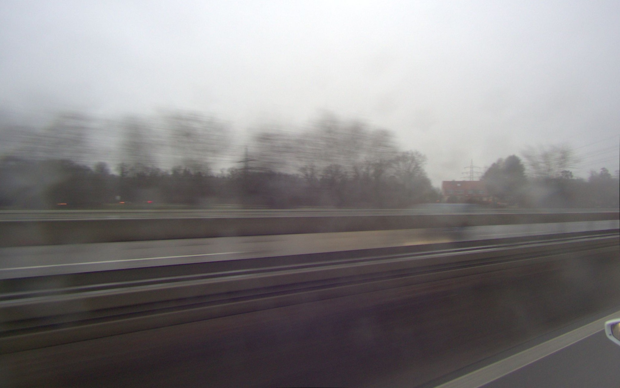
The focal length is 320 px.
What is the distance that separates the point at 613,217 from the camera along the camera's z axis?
8.29 metres

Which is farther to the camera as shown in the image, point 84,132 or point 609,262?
point 84,132

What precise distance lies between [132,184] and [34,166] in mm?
4653

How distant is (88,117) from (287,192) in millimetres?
12050

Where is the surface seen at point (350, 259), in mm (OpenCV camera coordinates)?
(491, 786, 4105)

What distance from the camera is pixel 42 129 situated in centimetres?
1578

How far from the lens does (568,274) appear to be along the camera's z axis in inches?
235

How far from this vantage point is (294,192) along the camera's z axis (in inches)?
891

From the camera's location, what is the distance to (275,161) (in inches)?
862

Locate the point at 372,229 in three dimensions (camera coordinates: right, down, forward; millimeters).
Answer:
(719, 385, 3813)

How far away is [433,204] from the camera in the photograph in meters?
31.0

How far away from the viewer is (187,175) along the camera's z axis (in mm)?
19994

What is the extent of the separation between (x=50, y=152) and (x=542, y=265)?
21.2m

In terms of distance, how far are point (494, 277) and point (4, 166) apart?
69.4 feet

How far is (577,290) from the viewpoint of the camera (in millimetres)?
5046

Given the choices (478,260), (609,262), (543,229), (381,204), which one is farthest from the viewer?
(381,204)

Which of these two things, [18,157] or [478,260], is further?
[18,157]

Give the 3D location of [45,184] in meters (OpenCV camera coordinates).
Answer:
(-14.23, -0.60, 16.93)

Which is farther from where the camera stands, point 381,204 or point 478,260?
point 381,204

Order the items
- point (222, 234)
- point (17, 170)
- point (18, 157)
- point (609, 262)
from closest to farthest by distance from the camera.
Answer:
point (222, 234)
point (609, 262)
point (18, 157)
point (17, 170)

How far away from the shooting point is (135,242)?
255 cm

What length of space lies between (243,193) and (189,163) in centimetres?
383

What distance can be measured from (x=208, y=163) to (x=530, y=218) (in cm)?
1829
